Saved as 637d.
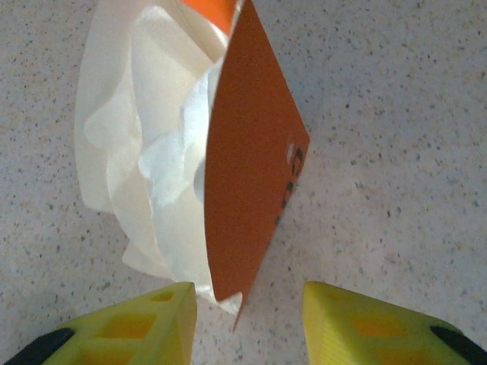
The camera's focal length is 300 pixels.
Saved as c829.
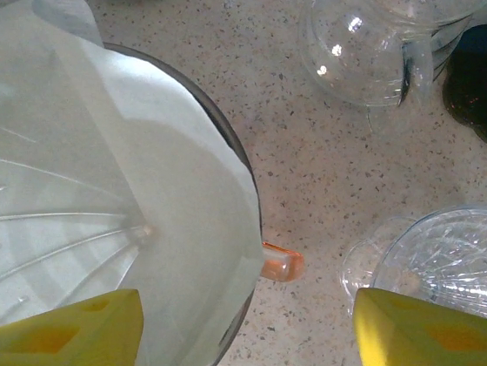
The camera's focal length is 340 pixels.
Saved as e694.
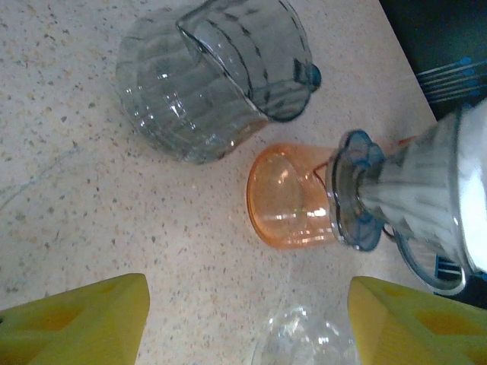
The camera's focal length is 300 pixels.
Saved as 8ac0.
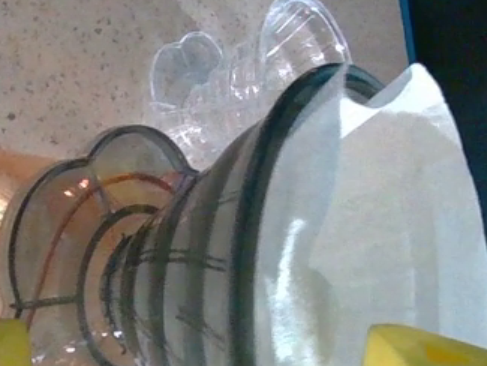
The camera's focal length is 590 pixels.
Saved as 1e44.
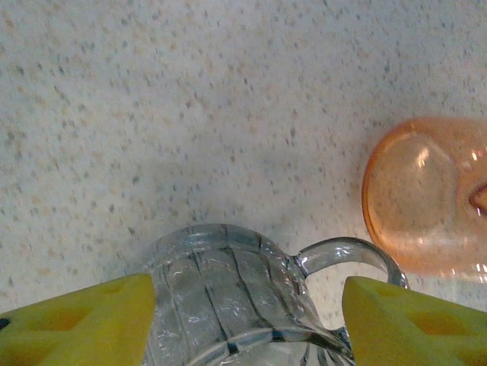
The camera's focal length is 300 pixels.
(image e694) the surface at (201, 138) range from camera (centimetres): 18
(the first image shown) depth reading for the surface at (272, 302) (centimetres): 19
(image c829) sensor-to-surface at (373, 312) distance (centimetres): 8
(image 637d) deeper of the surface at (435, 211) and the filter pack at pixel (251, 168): surface at (435, 211)
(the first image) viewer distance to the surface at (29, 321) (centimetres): 21
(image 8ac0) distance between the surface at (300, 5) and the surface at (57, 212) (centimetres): 20
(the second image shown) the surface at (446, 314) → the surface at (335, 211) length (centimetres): 18
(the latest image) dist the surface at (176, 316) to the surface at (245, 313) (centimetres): 3
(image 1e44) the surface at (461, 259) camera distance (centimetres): 22
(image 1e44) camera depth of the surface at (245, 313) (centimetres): 10
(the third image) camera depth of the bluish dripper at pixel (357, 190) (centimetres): 22
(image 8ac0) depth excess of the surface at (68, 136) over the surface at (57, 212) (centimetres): 12
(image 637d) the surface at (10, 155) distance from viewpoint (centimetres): 24
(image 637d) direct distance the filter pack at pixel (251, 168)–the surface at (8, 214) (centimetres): 22
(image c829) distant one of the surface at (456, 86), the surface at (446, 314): surface at (456, 86)
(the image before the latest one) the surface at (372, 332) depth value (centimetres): 9
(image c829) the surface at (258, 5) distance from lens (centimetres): 26
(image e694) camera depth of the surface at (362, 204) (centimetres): 22
